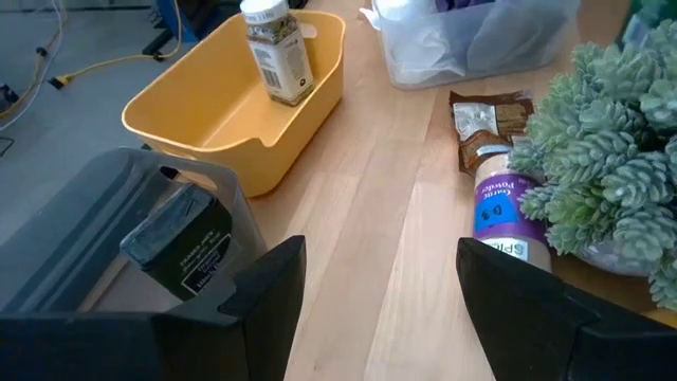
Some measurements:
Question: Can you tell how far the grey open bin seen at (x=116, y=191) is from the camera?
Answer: 11.0 in

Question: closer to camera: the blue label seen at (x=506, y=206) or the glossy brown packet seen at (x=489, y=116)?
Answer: the blue label

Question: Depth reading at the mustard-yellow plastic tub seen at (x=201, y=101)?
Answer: 14.3 in

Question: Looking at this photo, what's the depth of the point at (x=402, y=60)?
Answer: 14.3 in

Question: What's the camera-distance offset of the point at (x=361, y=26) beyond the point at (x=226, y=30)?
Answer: 4.1 in

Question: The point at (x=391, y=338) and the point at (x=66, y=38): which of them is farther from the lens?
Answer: the point at (x=66, y=38)

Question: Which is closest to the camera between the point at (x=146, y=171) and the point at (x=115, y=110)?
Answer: the point at (x=146, y=171)

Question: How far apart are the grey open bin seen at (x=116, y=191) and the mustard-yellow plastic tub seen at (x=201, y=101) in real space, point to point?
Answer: 5.2 in

